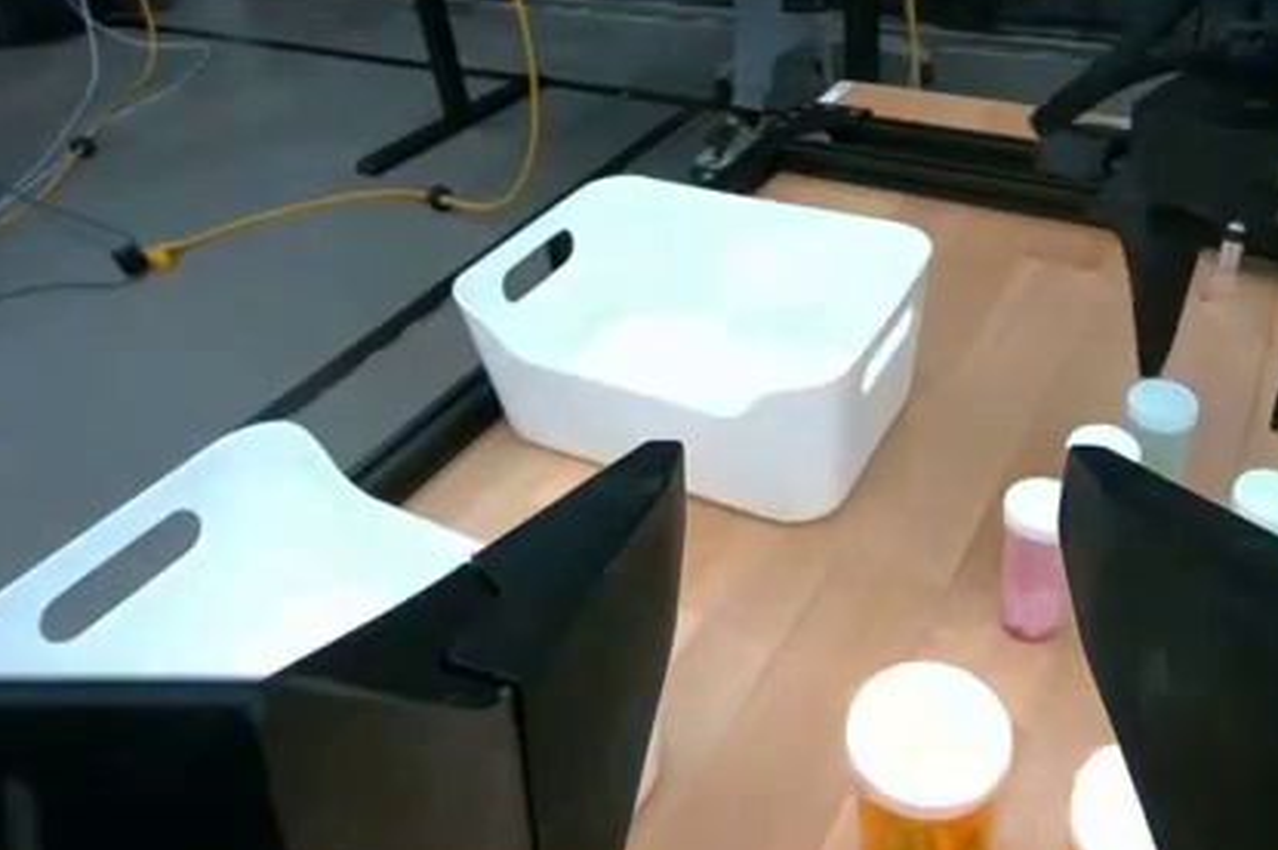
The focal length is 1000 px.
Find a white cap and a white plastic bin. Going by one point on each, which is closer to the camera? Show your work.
White cap: pixel (931, 740), depth ≈ 27.5 cm
White plastic bin: pixel (709, 331), depth ≈ 55.3 cm
Compare the depths: 27.5 < 55.3
Closer to the camera: white cap
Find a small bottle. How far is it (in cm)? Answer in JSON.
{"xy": [1033, 558], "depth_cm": 35.3}
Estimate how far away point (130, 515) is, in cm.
35.3
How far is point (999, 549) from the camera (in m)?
0.42
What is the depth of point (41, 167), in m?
3.10
